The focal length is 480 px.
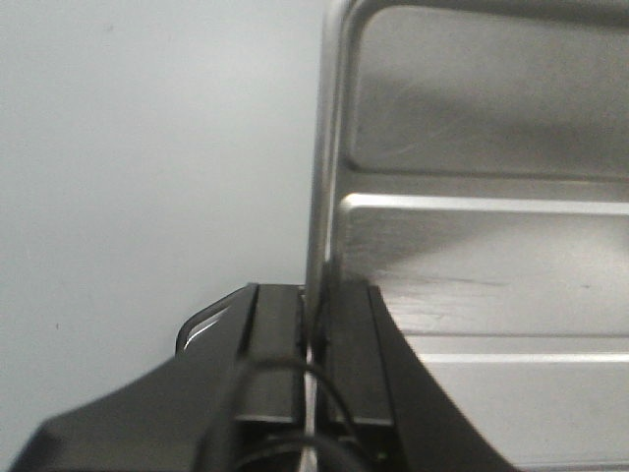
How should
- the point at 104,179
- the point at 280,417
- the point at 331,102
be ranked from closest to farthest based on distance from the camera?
the point at 280,417 → the point at 331,102 → the point at 104,179

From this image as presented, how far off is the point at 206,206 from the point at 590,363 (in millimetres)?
848

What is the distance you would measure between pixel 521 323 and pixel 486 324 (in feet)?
0.04

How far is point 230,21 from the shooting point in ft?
2.91

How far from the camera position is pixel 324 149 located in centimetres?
12.2

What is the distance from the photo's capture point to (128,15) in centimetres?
89.7

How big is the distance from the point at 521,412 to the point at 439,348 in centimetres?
3.8

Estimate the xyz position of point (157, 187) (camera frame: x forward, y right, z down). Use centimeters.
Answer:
(94.3, -28.1, -5.2)

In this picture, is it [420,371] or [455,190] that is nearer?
[420,371]

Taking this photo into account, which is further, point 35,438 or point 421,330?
point 421,330

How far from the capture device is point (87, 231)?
92.4cm

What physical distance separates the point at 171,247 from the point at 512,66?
89.1 centimetres

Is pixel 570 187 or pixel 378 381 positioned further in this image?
pixel 570 187

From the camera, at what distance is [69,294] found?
92.9cm

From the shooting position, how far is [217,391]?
73mm

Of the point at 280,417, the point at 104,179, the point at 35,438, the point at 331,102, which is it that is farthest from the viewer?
the point at 104,179

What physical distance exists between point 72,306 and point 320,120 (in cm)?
94.2

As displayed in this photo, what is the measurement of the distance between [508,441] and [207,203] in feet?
2.75

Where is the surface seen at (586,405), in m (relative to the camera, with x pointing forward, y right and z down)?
(0.166, 0.096, 0.065)

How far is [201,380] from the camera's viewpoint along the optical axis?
0.248 ft

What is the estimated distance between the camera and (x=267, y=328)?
4.02 inches

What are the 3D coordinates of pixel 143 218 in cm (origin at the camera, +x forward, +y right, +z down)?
(93.8, -30.6, 0.8)

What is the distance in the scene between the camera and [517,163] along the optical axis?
13.3 centimetres
